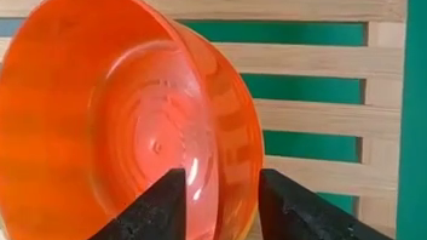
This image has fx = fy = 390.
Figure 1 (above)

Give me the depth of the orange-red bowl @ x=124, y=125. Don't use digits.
eighteen centimetres
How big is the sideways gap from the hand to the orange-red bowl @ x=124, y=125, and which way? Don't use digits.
left: four centimetres
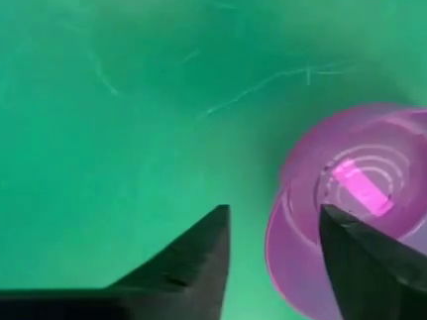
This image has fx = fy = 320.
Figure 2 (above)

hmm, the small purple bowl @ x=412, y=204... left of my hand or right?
right
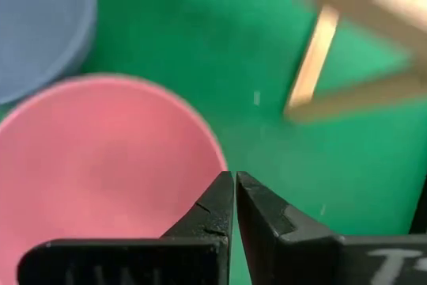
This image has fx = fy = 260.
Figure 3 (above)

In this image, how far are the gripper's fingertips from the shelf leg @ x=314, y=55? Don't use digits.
twenty centimetres
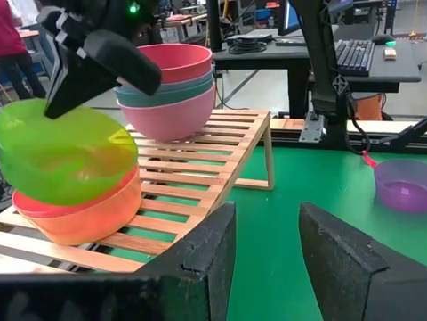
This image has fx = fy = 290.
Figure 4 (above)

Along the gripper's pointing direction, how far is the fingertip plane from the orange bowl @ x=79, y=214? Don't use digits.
twelve centimetres
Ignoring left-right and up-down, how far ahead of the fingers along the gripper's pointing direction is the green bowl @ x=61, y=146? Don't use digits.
sixteen centimetres
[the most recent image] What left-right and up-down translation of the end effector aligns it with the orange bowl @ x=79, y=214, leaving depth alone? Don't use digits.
left: fifteen centimetres, then down: seven centimetres
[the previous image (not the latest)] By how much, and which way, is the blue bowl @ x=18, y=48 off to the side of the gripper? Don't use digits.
left: eighteen centimetres
